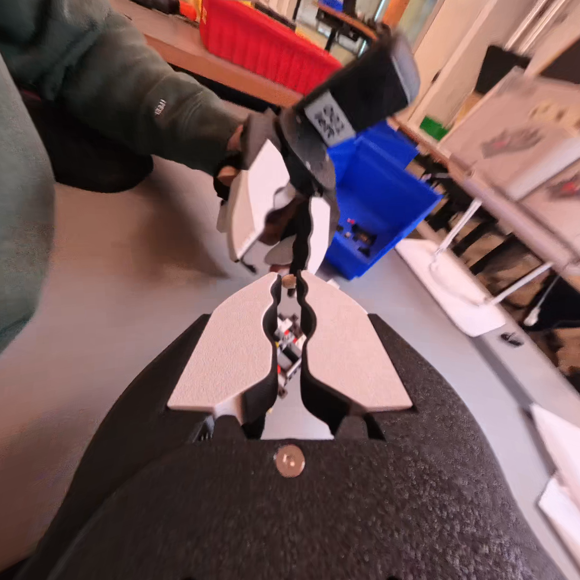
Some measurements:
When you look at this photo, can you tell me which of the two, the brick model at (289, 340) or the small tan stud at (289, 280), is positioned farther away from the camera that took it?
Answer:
The brick model
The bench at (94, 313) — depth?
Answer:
~20.0 cm
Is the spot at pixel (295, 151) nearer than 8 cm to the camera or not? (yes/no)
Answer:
No
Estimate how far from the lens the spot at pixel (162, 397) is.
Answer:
~6.6 cm
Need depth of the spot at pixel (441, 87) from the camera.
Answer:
~400.1 cm
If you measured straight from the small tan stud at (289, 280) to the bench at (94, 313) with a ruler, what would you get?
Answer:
~17.0 cm
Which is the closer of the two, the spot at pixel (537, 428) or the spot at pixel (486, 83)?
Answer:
The spot at pixel (537, 428)
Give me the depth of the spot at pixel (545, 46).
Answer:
~335.8 cm
